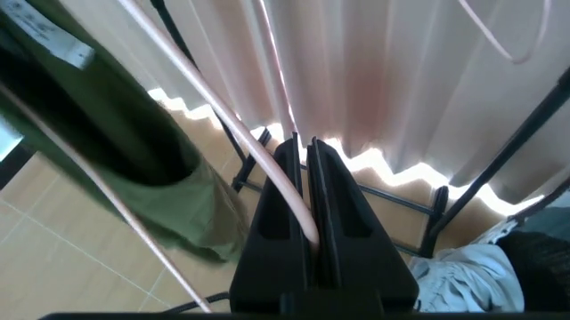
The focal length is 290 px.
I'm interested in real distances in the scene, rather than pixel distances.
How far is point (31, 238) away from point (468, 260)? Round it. 65 inches
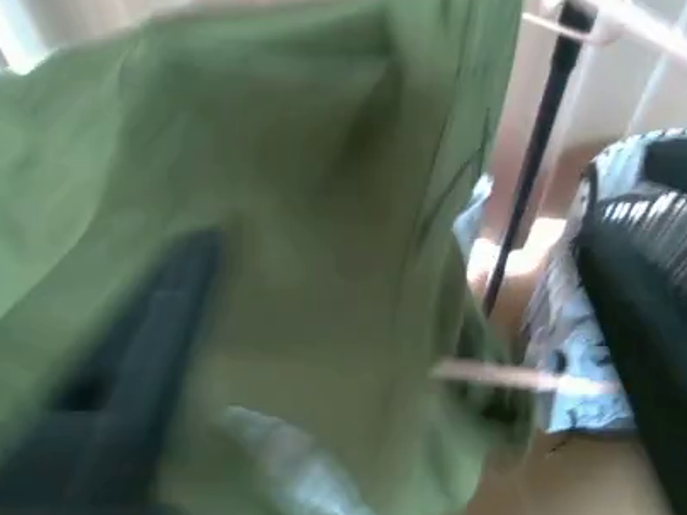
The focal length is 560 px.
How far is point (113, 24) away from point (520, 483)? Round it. 39 inches
